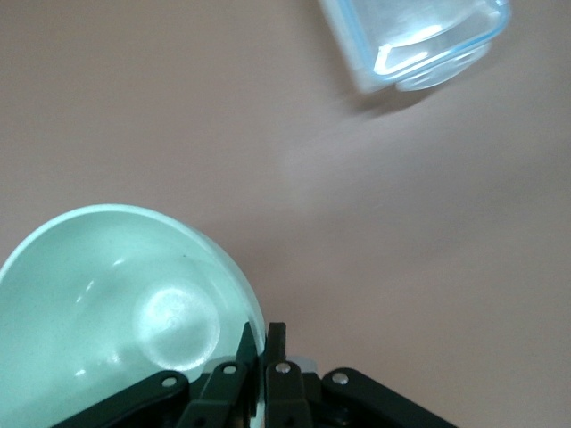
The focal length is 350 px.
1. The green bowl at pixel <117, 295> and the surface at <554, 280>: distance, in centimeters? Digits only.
42.9
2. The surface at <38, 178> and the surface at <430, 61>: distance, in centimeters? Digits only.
44.1
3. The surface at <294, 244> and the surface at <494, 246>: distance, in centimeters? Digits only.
21.9
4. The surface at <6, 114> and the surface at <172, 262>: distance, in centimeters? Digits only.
35.9
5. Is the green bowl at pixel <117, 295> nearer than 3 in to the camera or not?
no
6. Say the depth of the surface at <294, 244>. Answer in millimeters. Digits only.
388
